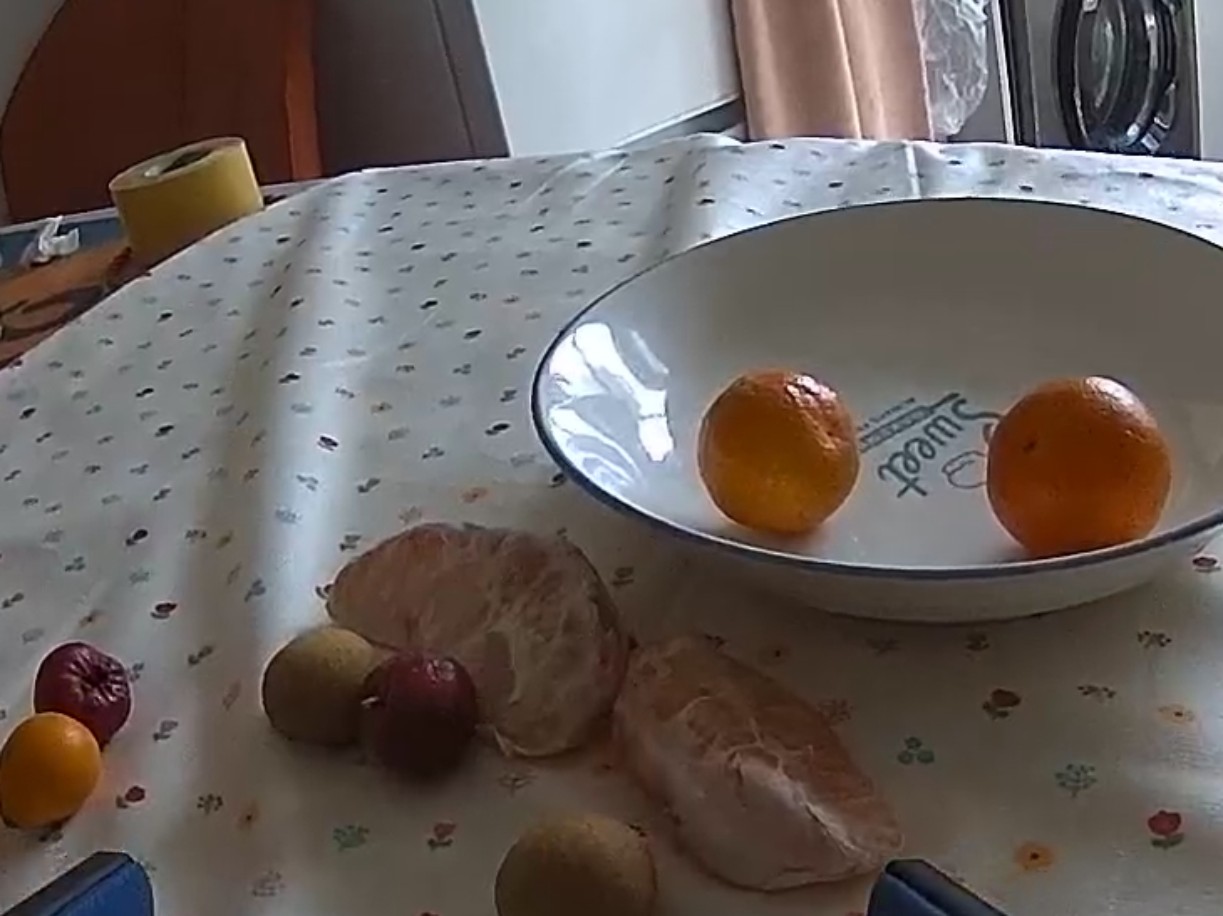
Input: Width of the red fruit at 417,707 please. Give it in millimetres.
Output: 25 millimetres
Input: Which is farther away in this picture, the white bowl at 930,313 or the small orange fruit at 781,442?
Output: the white bowl
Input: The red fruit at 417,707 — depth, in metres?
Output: 0.257 metres
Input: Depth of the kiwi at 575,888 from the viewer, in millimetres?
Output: 208 millimetres
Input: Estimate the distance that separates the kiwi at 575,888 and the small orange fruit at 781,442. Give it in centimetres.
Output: 12.5 centimetres
